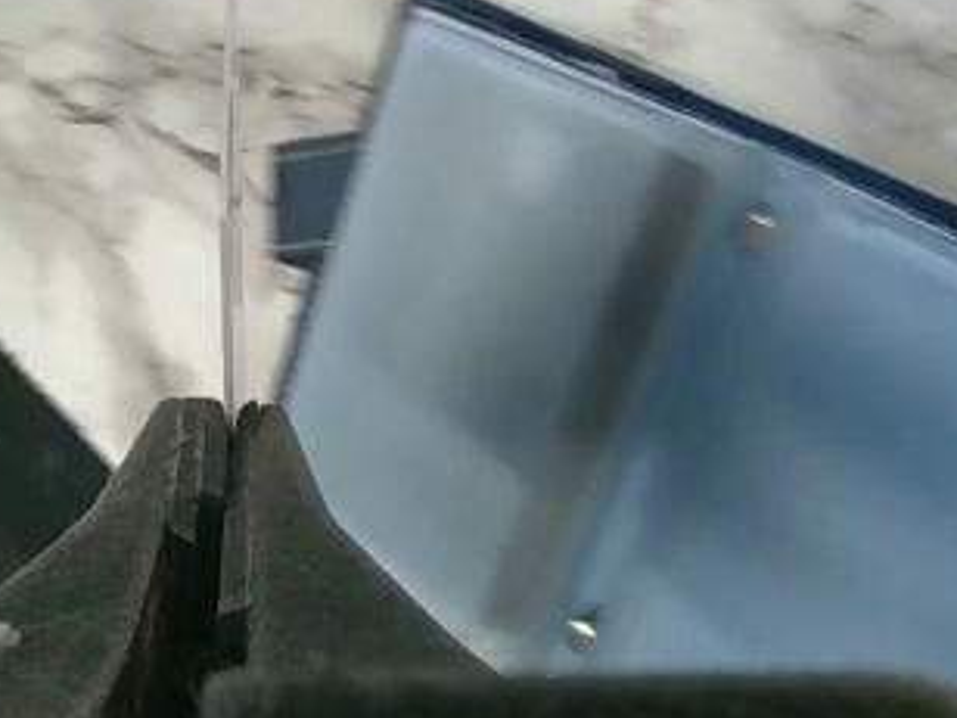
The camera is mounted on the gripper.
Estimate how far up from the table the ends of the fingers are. I'd estimate 91 mm.
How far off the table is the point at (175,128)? Its height is 0 mm.
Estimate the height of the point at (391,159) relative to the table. Its height is 15 mm.
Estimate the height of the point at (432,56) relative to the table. It's 17 mm up.
